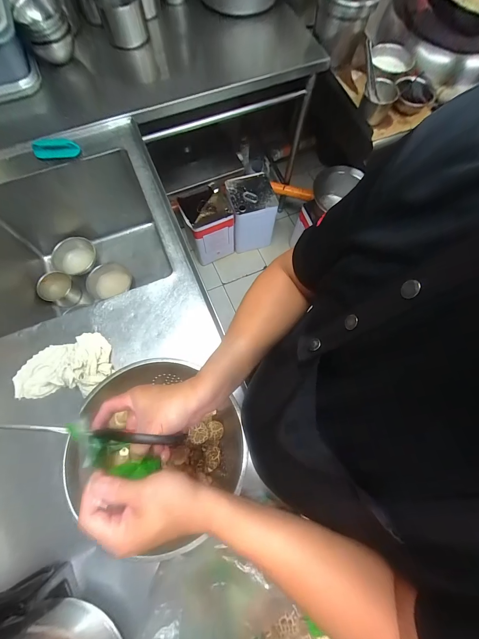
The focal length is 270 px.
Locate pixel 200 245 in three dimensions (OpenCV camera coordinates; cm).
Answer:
(-21.4, -39.7, 150.8)

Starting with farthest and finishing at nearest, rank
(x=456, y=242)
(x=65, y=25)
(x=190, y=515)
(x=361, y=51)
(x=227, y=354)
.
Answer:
1. (x=361, y=51)
2. (x=65, y=25)
3. (x=227, y=354)
4. (x=190, y=515)
5. (x=456, y=242)

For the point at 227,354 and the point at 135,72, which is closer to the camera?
the point at 227,354

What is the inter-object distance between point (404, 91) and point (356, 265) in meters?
1.14

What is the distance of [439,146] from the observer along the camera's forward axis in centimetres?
20.8

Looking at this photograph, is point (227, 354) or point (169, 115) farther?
point (169, 115)

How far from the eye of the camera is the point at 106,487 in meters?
0.28

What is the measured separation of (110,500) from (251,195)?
145.4 cm

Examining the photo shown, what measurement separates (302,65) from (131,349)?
3.976ft

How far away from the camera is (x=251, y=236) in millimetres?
1626

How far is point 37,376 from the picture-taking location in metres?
0.66

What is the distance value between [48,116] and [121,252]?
1.834ft

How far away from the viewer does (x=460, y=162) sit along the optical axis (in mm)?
197

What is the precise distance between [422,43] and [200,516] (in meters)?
1.76

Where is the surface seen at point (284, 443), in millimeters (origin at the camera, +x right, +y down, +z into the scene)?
(48, 133, 289)

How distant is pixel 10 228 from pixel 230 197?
94.5 cm

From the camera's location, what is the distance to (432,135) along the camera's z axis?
8.45 inches

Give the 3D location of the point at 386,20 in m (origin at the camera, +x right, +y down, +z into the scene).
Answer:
(0.664, -1.347, 1.278)

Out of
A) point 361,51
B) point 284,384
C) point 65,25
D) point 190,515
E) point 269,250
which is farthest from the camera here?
point 269,250

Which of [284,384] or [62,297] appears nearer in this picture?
[284,384]

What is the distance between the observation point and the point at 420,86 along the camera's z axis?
1.00m

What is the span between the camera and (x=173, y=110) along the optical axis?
100.5cm

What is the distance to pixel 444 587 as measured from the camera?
0.19 meters
